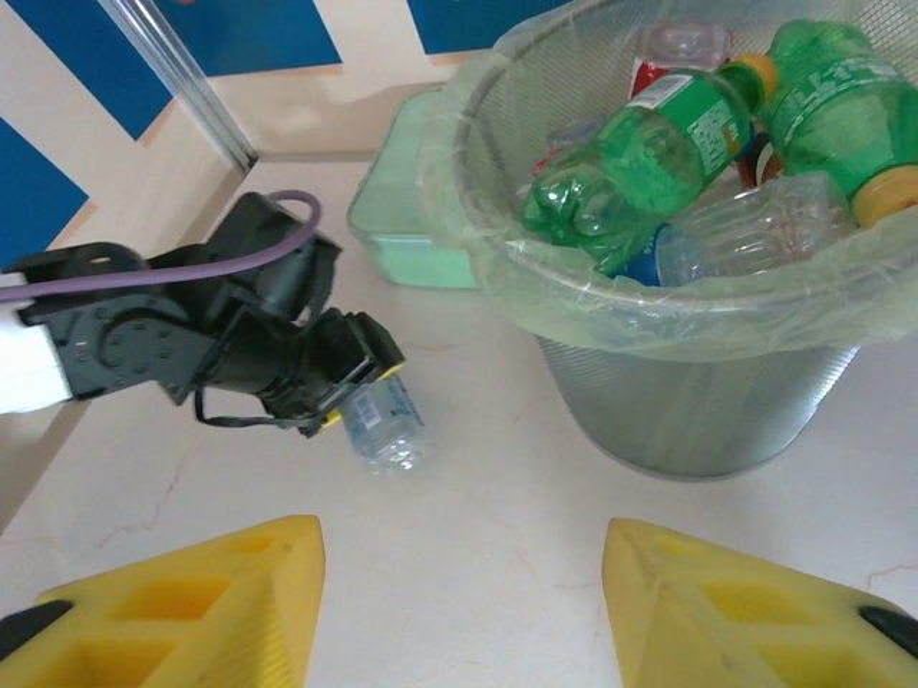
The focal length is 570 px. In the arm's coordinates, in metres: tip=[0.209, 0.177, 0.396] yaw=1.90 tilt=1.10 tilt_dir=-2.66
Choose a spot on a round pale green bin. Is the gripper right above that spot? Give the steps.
Round pale green bin: pixel (689, 387)
Going straight down, the gripper lands: below the picture
Error right in the picture ≈ 0.072 m
Error up in the picture ≈ 0.134 m
Picture right, in the arm's axes = (cos(yaw), sin(yaw)) = (cos(1.90), sin(1.90)) = (-0.323, 0.946)
Picture up, in the arm's axes = (-sin(yaw), cos(yaw)) = (-0.946, -0.323)
Move = error right * picture right + error up * picture up = 0.072 * (-0.323, 0.946) + 0.134 * (-0.946, -0.323) = (-0.150, 0.025) m
Target = tip + move = (0.209, 0.177) + (-0.150, 0.025) = (0.059, 0.202) m
Distance to move = sqrt((-0.150)^2 + 0.025^2) = 0.152 m
Lined up (within 0.02 m)? 0.152 >= 0.02, so no
